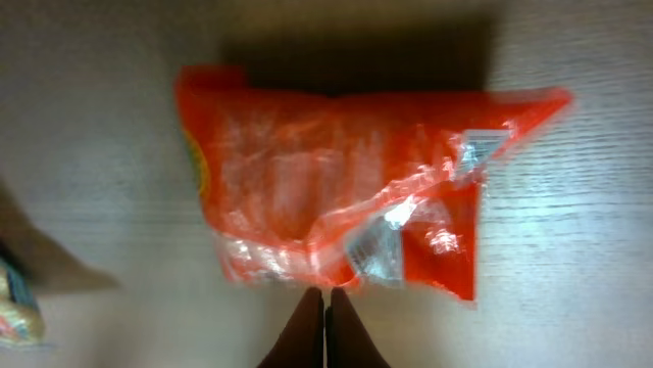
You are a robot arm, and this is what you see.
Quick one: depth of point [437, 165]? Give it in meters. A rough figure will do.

0.11m.

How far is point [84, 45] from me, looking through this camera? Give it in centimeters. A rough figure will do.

15cm.

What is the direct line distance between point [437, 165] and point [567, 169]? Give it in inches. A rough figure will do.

3in.

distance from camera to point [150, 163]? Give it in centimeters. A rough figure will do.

18cm.

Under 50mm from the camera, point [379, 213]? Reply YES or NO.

NO.

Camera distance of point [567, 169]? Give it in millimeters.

143mm.

